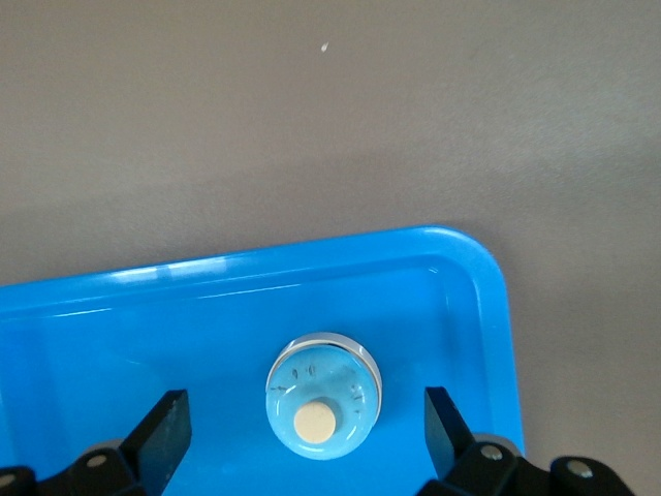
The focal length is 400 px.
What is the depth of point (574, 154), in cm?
20.7
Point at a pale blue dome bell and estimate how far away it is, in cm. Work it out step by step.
Location: (324, 377)
Edge pixels: (323, 333), (323, 459)
Size in the image = 459 − 333 = 126 px
Actual size ≈ 6.3 cm
Depth = focal length × actual size / size in the image = 400 × 6.3 / 126 = 20.0 cm
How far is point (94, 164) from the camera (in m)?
0.237
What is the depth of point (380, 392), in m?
0.216
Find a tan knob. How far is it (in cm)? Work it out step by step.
Location: (315, 417)
Edge pixels: (315, 401), (315, 443)
Size in the image = 443 − 401 = 42 px
Actual size ≈ 2.0 cm
Depth = focal length × actual size / size in the image = 400 × 2.0 / 42 = 19.0 cm
